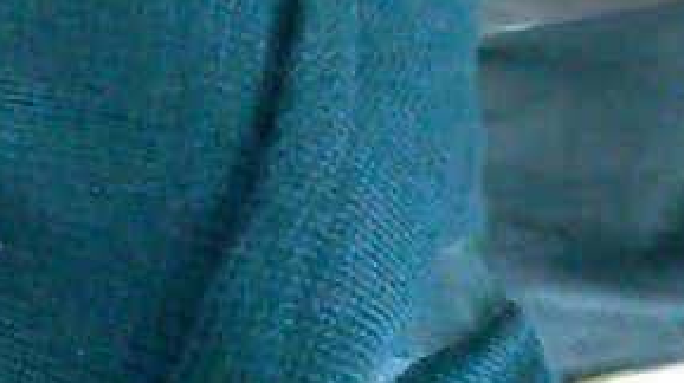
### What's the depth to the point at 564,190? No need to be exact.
24 cm

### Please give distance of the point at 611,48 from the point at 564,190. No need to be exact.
4 cm

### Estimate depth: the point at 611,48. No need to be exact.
24 cm

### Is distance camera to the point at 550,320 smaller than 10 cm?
Nope

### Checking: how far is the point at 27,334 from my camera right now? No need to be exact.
7 cm

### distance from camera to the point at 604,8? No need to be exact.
23 cm

